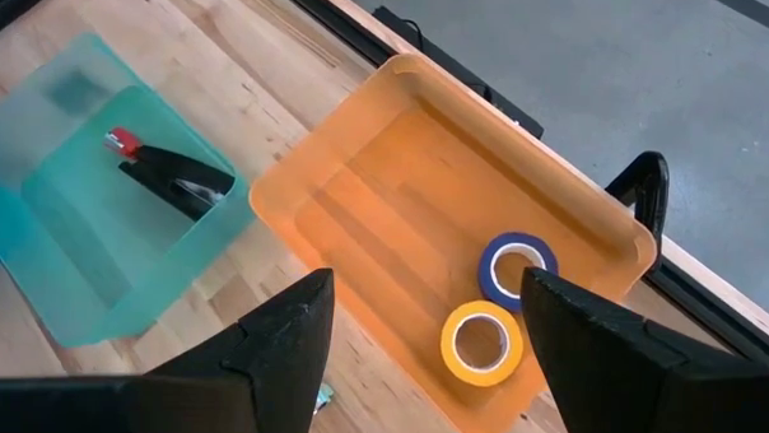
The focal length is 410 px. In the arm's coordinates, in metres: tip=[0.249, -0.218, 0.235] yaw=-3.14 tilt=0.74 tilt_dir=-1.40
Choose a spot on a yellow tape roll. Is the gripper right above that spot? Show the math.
Yellow tape roll: pixel (476, 310)
Going straight down, the gripper lands at: (452, 341)
Gap right in the image ≈ 0.019 m
Gap up in the image ≈ 0.023 m
Image right, in the arm's axes = (cos(yaw), sin(yaw)) = (cos(-3.14), sin(-3.14)) = (-1.000, -0.002)
Image up, in the arm's axes = (-sin(yaw), cos(yaw)) = (0.002, -1.000)
Move = gap right · image right + gap up · image up = 0.019 · (-1.000, -0.002) + 0.023 · (0.002, -1.000) = (-0.019, -0.023) m
New position = tip + move = (0.249, -0.218) + (-0.019, -0.023) = (0.230, -0.241) m
Length of the move = √((-0.019)² + (-0.023)²) = 0.030 m
Lined up (within 0.02 m)? 0.030 ≥ 0.02, so no
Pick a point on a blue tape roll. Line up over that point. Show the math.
Blue tape roll: pixel (512, 242)
Going straight down, the gripper lands at: (452, 341)
Gap right in the image ≈ 0.051 m
Gap up in the image ≈ 0.076 m
Image right, in the arm's axes = (cos(yaw), sin(yaw)) = (cos(-3.14), sin(-3.14)) = (-1.000, -0.002)
Image up, in the arm's axes = (-sin(yaw), cos(yaw)) = (0.002, -1.000)
Move = gap right · image right + gap up · image up = 0.051 · (-1.000, -0.002) + 0.076 · (0.002, -1.000) = (-0.051, -0.076) m
New position = tip + move = (0.249, -0.218) + (-0.051, -0.076) = (0.198, -0.294) m
Length of the move = √((-0.051)² + (-0.076)²) = 0.092 m
Lined up to begin with (within 0.02 m)? 0.092 ≥ 0.02, so no
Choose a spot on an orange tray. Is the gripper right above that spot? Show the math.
Orange tray: pixel (416, 176)
Going straight down, the gripper lands at: (452, 341)
Gap right in the image ≈ -0.027 m
Gap up in the image ≈ 0.148 m
Image right, in the arm's axes = (cos(yaw), sin(yaw)) = (cos(-3.14), sin(-3.14)) = (-1.000, -0.002)
Image up, in the arm's axes = (-sin(yaw), cos(yaw)) = (0.002, -1.000)
Move = gap right · image right + gap up · image up = -0.027 · (-1.000, -0.002) + 0.148 · (0.002, -1.000) = (0.027, -0.148) m
New position = tip + move = (0.249, -0.218) + (0.027, -0.148) = (0.276, -0.366) m
Length of the move = √(0.027² + (-0.148)²) = 0.150 m
Lined up (within 0.02 m)? 0.150 ≥ 0.02, so no
